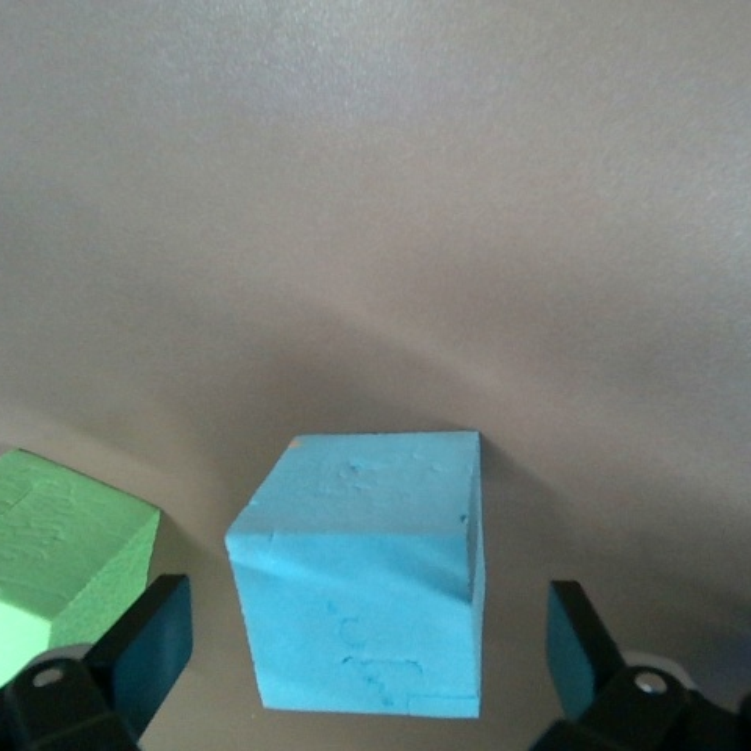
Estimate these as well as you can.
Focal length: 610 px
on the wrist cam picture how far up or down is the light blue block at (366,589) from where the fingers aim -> That's 0.012 meters up, gripper frame.
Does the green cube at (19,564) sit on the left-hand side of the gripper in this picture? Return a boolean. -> true
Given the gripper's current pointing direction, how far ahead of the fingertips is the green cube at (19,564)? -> Close to 0.019 meters.
